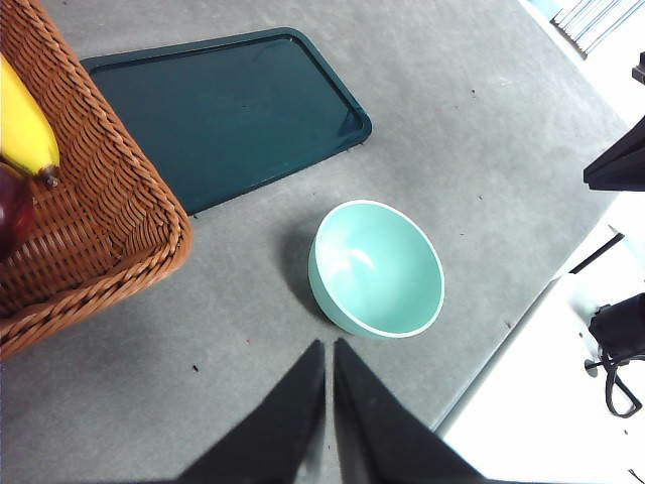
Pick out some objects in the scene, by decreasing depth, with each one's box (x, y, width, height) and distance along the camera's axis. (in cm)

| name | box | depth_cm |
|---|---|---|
| mint green bowl | [308, 201, 136, 137] | 43.4 |
| dark green tray | [83, 28, 288, 186] | 43.1 |
| brown wicker basket | [0, 0, 192, 358] | 32.5 |
| yellow banana | [0, 53, 59, 134] | 29.0 |
| dark red apple | [0, 162, 34, 98] | 26.8 |

